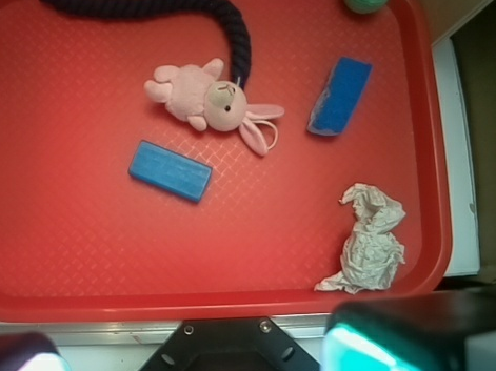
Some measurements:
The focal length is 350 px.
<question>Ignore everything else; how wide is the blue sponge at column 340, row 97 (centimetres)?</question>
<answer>3.1</answer>
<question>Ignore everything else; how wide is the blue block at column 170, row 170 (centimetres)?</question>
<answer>3.1</answer>
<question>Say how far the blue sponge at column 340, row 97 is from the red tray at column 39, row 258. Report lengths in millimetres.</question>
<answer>288</answer>
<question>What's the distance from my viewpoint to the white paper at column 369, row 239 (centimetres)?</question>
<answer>27.7</answer>
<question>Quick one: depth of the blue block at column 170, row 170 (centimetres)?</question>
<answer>28.5</answer>
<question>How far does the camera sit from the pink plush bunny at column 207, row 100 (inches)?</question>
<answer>10.7</answer>
